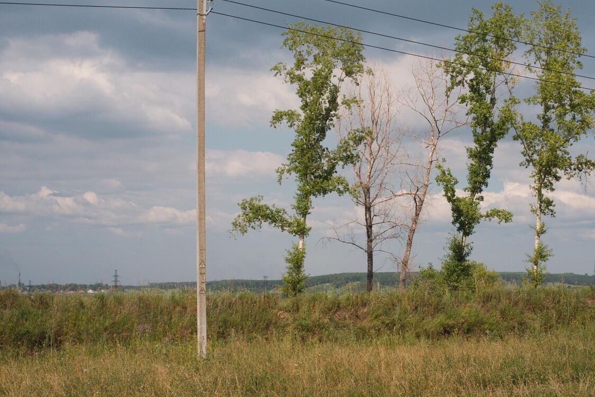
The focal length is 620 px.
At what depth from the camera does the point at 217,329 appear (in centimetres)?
1705

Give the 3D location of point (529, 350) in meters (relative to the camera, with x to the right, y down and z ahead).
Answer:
(5.37, 3.52, 13.60)

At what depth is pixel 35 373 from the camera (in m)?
12.0

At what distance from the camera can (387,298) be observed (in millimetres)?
20111

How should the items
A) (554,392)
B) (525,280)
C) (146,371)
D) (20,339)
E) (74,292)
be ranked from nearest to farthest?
(554,392), (146,371), (20,339), (74,292), (525,280)

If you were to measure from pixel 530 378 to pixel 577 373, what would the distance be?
1217 millimetres

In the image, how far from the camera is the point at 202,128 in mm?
15407

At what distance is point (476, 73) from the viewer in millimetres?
31693

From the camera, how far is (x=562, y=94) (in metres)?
30.6

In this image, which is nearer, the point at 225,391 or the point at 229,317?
the point at 225,391

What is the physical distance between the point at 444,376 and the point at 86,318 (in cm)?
1023

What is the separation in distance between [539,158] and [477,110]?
403cm

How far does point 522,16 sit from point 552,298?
17.3 m

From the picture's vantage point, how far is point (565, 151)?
3028cm

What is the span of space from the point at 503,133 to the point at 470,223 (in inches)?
202

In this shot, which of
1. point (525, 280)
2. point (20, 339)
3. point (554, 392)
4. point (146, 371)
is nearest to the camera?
point (554, 392)

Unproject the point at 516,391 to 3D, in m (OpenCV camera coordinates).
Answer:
(3.63, 3.21, 9.75)

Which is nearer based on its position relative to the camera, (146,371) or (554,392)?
(554,392)

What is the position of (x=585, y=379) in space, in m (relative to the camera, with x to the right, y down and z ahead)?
(5.30, 3.33, 10.70)

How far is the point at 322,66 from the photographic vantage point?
32025 mm

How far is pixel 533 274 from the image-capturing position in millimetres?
29641

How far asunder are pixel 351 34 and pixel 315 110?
5.31 meters

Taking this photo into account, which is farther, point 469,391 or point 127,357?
point 127,357
